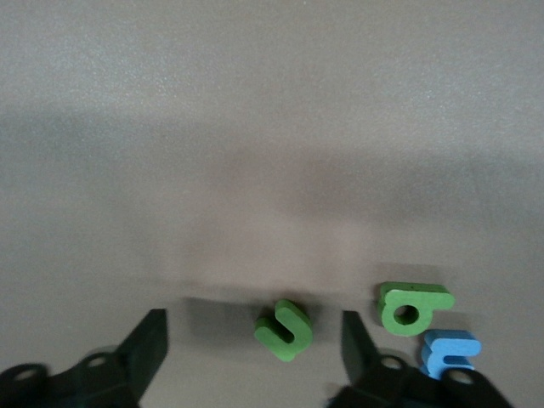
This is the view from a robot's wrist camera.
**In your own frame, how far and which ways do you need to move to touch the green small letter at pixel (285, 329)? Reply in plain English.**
Estimate: 0.016 metres to the right, 0.002 metres up and 0.000 metres back.

